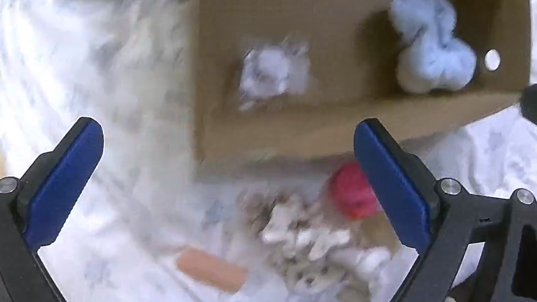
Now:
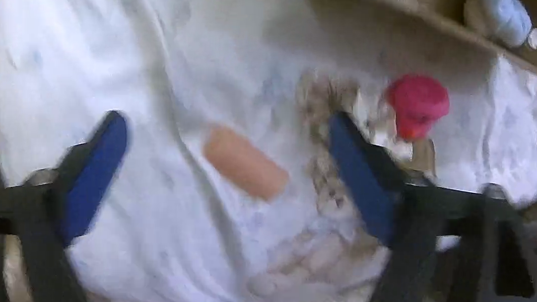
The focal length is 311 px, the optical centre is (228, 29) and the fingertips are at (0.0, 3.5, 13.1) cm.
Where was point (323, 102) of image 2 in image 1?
[259, 215]
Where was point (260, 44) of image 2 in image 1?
[195, 184]
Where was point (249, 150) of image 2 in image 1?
[211, 259]
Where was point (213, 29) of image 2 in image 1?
[158, 181]
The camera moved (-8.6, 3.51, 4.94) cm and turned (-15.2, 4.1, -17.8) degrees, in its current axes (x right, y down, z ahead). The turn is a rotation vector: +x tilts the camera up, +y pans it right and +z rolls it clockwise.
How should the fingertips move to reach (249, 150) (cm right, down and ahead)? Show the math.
Same point in image 1: (211, 259)
Lens distortion: too large to triangulate
Depth ≈ 17.6 cm
Right of the camera ≈ 1.3 cm
Down from the camera ≈ 7.2 cm
Offset = (right, down, depth) - fingertips = (1.3, 7.2, 17.6) - (0.0, 3.5, 13.1) = (1.3, 3.7, 4.5) cm
Between the fingers? no
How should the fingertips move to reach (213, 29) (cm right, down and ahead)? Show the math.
Same point in image 1: (158, 181)
Lens distortion: too large to triangulate
Depth ≈ 18.1 cm
Right of the camera = (x - centre x) · depth / focal length = (213 - 228) · 18.1 / 311 = -0.9 cm
Down from the camera = (y - centre y) · depth / focal length = (29 - 29) · 18.1 / 311 = 0.0 cm
Offset = (right, down, depth) - fingertips = (-0.9, 0.0, 18.1) - (0.0, 3.5, 13.1) = (-0.9, -3.5, 5.0) cm
Between the fingers? no
